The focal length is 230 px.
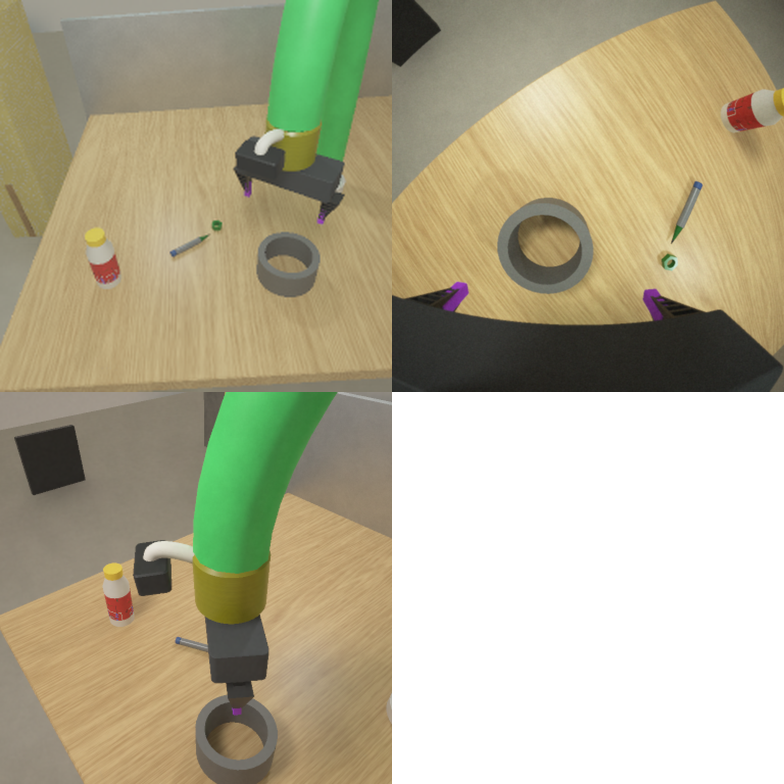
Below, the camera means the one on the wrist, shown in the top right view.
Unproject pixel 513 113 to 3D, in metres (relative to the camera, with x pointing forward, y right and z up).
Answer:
(0.246, -0.088, 0.100)

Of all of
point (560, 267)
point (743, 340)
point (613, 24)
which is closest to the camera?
point (743, 340)

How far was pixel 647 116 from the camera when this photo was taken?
259mm

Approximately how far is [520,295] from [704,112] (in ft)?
1.147

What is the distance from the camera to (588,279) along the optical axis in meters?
0.275

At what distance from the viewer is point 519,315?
0.274m

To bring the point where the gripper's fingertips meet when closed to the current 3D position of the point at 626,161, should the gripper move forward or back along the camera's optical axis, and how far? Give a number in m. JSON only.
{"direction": "forward", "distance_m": 0.145}

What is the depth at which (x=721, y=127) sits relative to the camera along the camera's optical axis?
0.268m

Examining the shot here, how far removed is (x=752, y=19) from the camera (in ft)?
3.511

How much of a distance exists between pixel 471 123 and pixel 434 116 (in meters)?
0.250

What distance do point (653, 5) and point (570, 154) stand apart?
1446 millimetres

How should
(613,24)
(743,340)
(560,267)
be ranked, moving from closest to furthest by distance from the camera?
(743,340), (560,267), (613,24)

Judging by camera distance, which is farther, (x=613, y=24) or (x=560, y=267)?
(x=613, y=24)

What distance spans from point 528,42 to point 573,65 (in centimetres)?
105.9

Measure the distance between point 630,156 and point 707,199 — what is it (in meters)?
0.124

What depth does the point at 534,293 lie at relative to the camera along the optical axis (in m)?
0.272

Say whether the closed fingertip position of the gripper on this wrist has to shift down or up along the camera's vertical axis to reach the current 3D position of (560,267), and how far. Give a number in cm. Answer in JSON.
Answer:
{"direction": "down", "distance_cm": 3.0}

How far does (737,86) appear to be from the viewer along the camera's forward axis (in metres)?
0.264

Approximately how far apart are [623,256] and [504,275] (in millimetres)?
156

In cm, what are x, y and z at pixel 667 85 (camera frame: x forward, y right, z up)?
(25.7, 10.5, 14.3)

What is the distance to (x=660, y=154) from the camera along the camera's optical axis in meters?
0.265

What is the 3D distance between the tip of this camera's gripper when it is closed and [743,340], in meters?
0.099

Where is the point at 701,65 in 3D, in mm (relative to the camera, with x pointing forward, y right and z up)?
(257, 165, 185)

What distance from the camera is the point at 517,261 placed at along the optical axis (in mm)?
235

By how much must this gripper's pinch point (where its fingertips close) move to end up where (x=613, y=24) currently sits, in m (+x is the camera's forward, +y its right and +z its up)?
(0.905, 0.184, 1.030)
